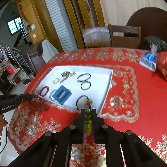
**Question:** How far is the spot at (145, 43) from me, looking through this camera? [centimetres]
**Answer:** 54.3

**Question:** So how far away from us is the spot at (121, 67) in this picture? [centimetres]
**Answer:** 37.2

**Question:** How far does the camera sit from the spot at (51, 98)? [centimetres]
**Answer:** 33.3

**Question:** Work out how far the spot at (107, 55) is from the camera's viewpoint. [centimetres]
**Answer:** 48.2

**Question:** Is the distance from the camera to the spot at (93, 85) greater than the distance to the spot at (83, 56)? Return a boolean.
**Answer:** false

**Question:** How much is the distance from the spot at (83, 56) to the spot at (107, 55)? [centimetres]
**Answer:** 16.7

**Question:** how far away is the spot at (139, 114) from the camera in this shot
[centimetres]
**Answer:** 19.8

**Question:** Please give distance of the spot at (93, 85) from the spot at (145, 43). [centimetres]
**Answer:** 74.9

